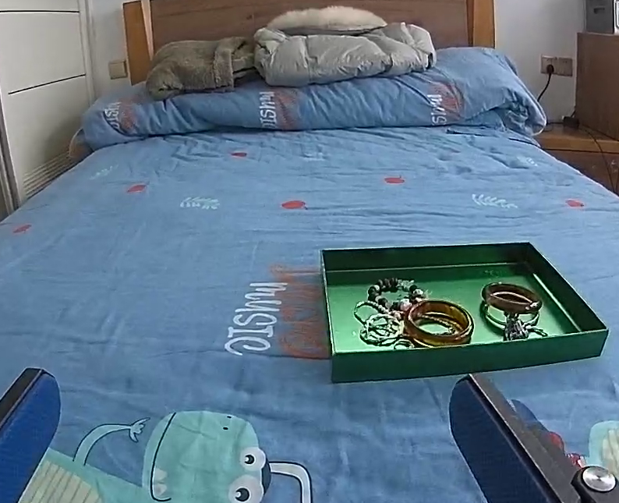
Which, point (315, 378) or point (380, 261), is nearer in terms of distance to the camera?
point (315, 378)

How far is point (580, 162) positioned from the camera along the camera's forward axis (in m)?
1.660

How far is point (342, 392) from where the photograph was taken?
0.431 meters

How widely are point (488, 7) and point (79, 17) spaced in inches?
69.76

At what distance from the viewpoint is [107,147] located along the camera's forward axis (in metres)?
1.445

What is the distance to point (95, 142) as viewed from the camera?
1448 millimetres

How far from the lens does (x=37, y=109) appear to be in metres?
1.510

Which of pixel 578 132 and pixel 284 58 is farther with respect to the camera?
pixel 578 132

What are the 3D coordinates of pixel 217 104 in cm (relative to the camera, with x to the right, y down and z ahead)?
(-28.9, -47.0, 146.1)

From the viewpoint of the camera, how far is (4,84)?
1298 millimetres

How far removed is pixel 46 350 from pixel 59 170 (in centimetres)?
145.9

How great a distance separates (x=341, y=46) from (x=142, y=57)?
0.924 m

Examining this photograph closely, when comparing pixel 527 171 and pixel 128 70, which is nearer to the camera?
pixel 527 171

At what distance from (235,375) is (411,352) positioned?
6.67 inches

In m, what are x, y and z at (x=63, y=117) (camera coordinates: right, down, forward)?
(-0.990, -0.545, 1.711)

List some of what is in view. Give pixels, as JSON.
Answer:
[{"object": "green tray", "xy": [467, 365]}, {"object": "dark brown bangle", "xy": [510, 299]}, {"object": "beaded bracelet", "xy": [389, 289]}, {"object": "amber bangle", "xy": [437, 322]}]

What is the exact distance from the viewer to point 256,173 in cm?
108.1

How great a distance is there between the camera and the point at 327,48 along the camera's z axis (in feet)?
4.717
